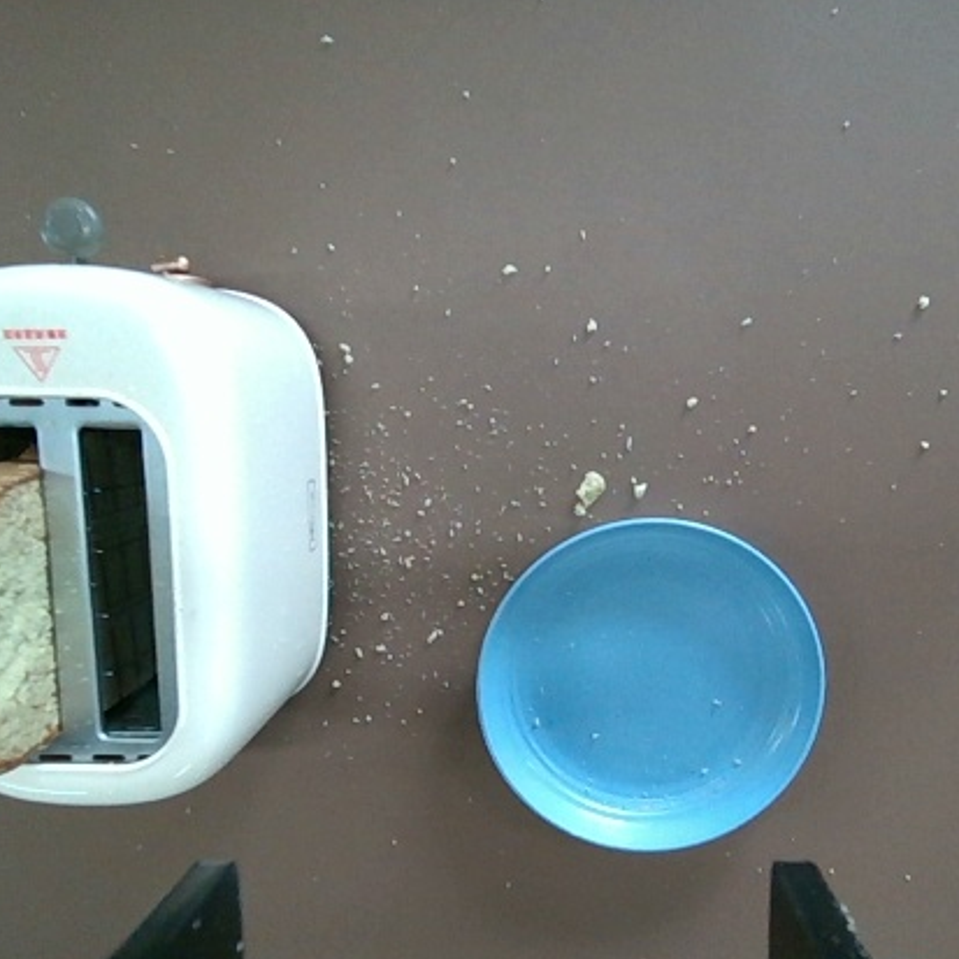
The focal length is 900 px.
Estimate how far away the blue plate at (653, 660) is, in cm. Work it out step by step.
Actual size ~ 19.7 cm
Edges: (477, 683), (823, 683)
Size in pixels = 823 - 477 = 346 px
Depth = focal length * actual size / size in pixels = 900 * 19.7 / 346 = 51.2 cm
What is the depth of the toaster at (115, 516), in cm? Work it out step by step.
Actual size ~ 21.7 cm
Edges: (105, 267), (127, 802)
Size in pixels = sqrt((127 - 105)**2 + (802 - 267)**2) = 535 px
Depth = focal length * actual size / size in pixels = 900 * 21.7 / 535 = 36.5 cm
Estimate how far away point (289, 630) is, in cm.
44.2
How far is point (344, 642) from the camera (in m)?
0.530
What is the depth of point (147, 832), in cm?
54.8
